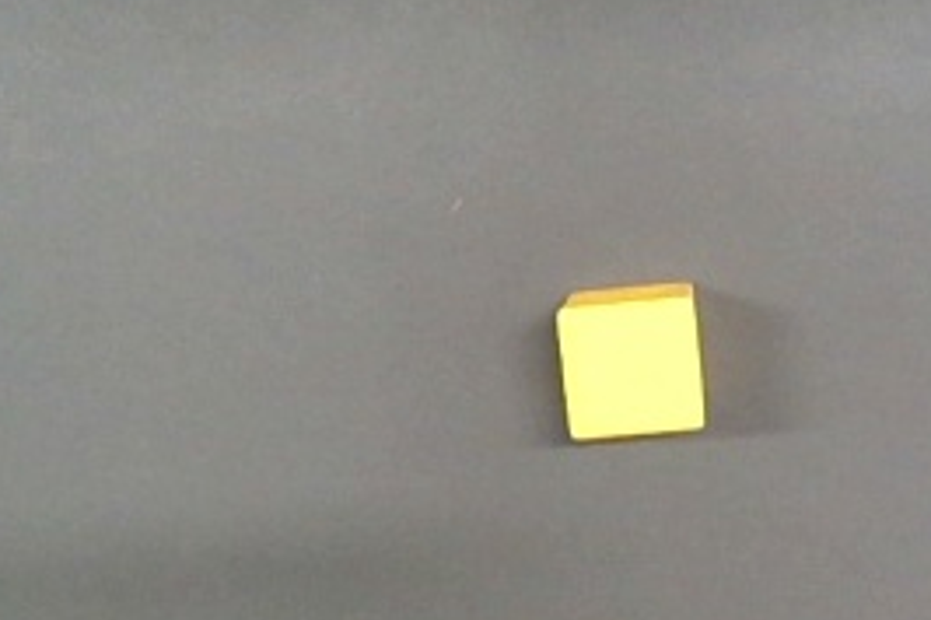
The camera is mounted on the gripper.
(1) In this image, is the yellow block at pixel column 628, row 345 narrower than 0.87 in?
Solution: no
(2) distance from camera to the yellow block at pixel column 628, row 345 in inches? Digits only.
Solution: 19.7
